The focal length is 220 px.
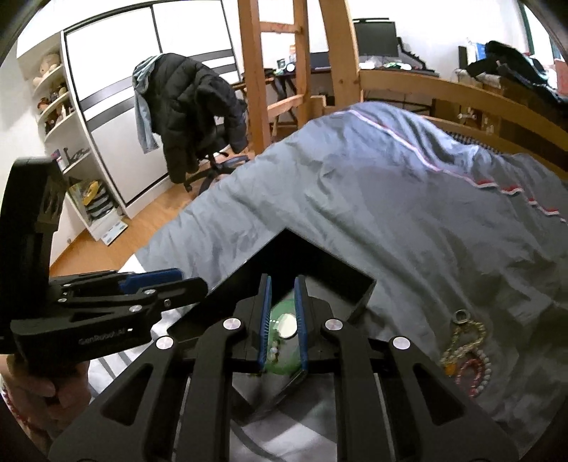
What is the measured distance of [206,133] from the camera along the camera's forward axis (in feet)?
3.872

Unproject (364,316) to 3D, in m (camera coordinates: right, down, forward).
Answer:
(0.088, 0.095, 0.219)

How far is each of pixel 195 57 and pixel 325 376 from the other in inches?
99.89

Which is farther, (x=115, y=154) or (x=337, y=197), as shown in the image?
(x=115, y=154)

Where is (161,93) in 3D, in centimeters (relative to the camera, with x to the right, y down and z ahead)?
(-70.0, -77.6, 93.2)

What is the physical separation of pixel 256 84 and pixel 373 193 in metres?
0.412

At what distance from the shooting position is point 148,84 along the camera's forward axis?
88.6 centimetres

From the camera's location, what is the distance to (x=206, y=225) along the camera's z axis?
311mm

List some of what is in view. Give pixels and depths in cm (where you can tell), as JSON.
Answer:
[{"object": "bangle", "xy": [280, 355]}, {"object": "box", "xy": [319, 256], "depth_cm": 22.7}, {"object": "black jacket", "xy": [191, 106], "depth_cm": 98.7}]

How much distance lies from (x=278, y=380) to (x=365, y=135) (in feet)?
1.408

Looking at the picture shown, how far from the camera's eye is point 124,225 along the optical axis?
60.08 inches

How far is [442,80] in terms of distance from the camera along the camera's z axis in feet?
1.363

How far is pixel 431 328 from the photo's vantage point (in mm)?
182

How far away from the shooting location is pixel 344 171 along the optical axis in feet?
1.116

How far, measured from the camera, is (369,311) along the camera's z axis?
0.723ft

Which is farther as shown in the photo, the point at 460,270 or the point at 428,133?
the point at 428,133

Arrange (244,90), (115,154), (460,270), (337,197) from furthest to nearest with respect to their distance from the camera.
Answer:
(244,90) > (115,154) > (337,197) > (460,270)

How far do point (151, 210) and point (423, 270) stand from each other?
189.4cm
